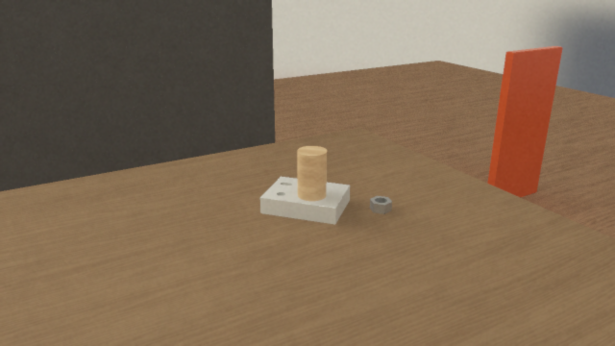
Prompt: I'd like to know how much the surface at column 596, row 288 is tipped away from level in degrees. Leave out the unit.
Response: 0

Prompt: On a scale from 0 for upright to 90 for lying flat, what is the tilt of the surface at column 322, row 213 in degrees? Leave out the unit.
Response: 0

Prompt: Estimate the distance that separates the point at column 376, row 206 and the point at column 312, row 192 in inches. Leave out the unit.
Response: 2.6

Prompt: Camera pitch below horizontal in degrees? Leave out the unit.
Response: 22

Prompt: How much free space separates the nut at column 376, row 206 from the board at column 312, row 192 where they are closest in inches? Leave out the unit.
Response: 0.9

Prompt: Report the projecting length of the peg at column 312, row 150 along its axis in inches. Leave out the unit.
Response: 1.8

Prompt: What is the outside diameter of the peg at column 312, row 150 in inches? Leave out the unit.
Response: 1.1

